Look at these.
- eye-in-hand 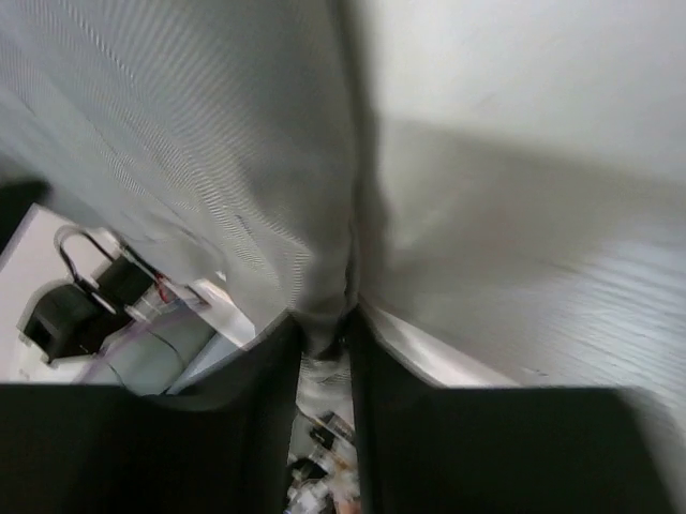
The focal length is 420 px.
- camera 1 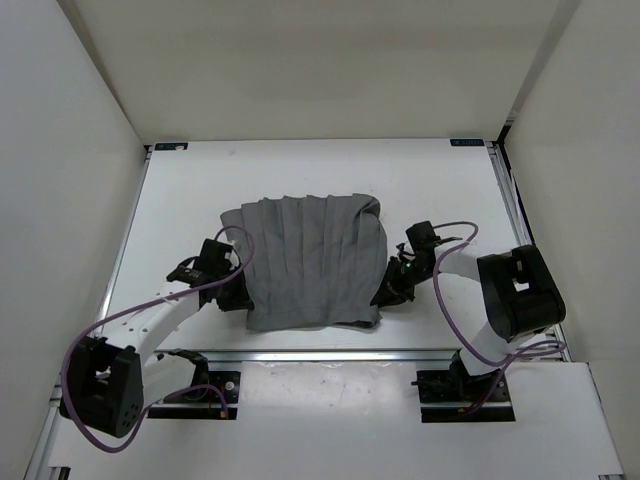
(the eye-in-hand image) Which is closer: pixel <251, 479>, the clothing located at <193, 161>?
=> From the camera's viewpoint, the closer of pixel <251, 479> and the clothing located at <193, 161> is pixel <251, 479>.
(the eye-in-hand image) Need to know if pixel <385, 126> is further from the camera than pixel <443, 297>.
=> nope
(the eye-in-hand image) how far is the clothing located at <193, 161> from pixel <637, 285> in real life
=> The vector from pixel <637, 285> to the clothing located at <193, 161> has a length of 0.11 metres.
